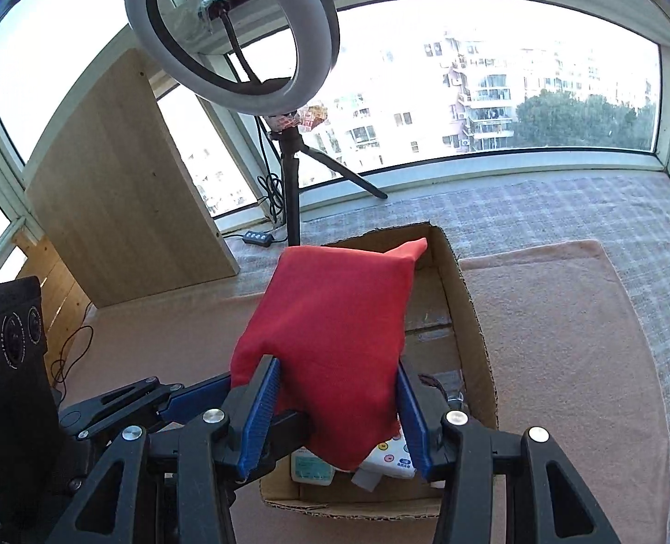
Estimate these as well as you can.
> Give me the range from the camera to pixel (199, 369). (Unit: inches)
13.4 inches.
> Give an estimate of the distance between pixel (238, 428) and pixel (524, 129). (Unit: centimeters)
63.3 centimeters.
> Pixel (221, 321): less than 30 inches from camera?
Yes.
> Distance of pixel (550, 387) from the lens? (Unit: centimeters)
18.8 centimeters.
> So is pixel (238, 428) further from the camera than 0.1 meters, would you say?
No.
